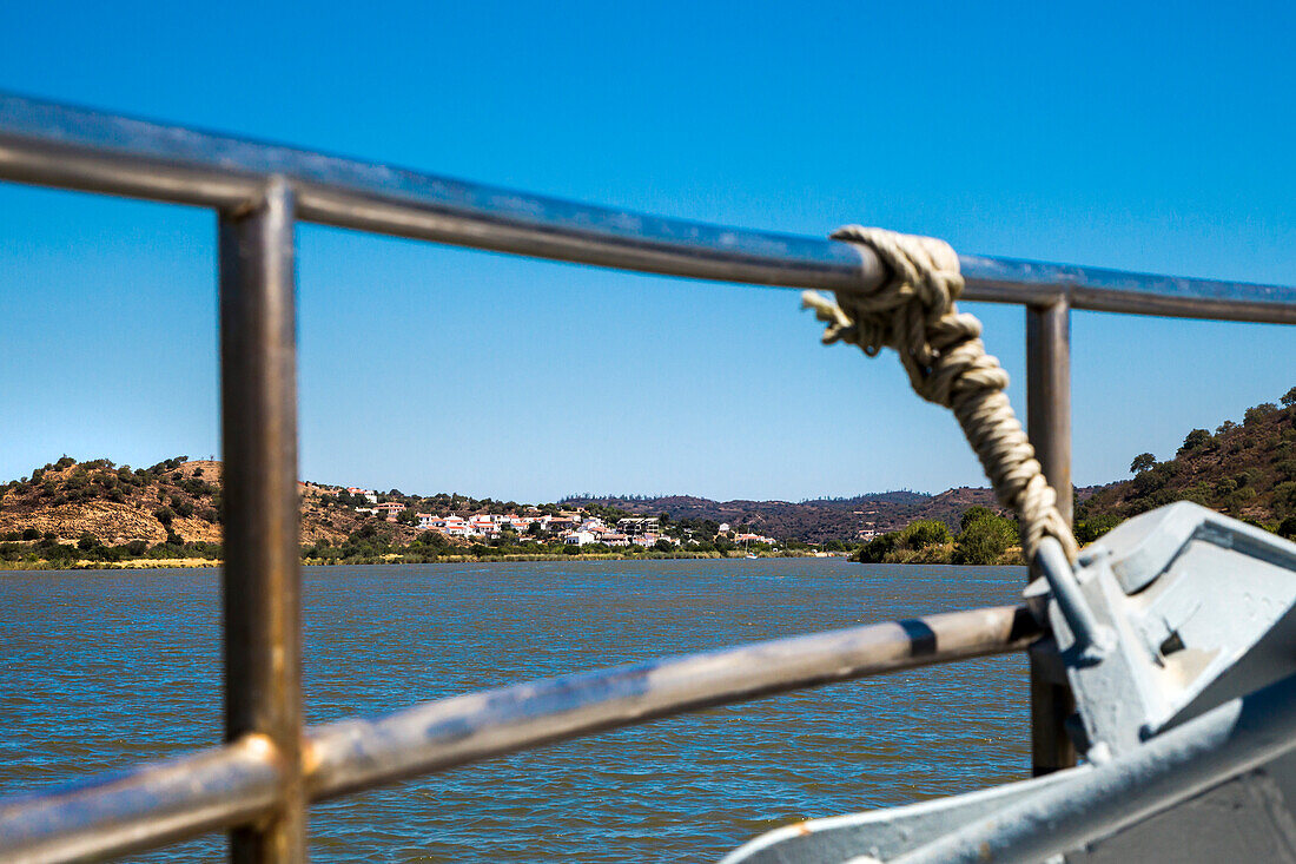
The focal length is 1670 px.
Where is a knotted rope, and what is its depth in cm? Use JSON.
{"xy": [945, 365], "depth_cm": 130.0}
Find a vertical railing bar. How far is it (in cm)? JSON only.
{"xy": [260, 505], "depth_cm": 93.7}
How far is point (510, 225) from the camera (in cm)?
104.4
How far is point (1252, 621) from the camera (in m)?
1.19
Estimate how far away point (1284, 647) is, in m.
1.18
